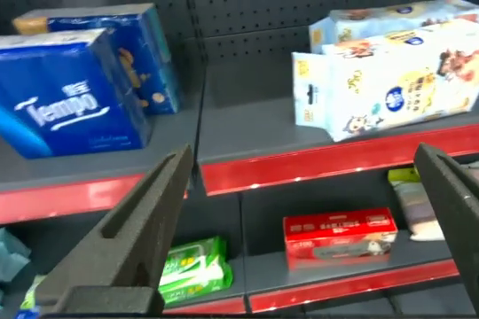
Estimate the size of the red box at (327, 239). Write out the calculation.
True size ≈ 22.9 cm
Edges: (286, 243), (395, 233)
Size in pixels = √((395 - 286)² + (243 - 233)²) = 109 px
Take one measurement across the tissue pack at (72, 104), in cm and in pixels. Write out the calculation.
True size ≈ 14.7 cm
Edges: (67, 32), (76, 153)
Size in pixels = √((76 - 67)² + (153 - 32)²) = 121 px
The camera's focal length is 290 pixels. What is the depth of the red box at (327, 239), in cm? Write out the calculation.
Depth = focal length · true size / size in pixels = 290 · 22.9 / 109 = 60.9 cm
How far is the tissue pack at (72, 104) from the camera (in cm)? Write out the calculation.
Depth = focal length · true size / size in pixels = 290 · 14.7 / 121 = 35.2 cm
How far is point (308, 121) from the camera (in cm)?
39.7
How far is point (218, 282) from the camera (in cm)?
60.4
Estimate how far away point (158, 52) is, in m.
0.392
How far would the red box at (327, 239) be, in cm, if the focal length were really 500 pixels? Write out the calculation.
Depth = focal length · true size / size in pixels = 500 · 22.9 / 109 = 105.0 cm
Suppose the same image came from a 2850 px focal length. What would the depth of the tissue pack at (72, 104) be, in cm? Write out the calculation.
Depth = focal length · true size / size in pixels = 2850 · 14.7 / 121 = 346.2 cm
